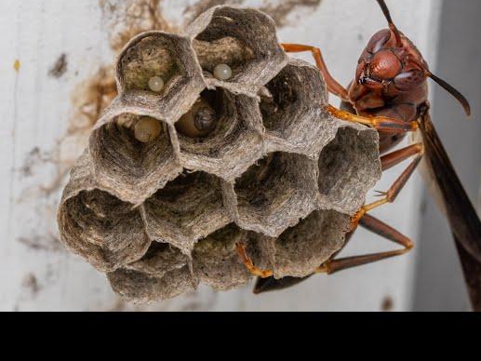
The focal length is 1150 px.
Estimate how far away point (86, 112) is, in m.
0.088
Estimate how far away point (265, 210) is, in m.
0.079
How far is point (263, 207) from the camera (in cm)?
7.9
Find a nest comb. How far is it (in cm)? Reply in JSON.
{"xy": [217, 170], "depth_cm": 7.5}
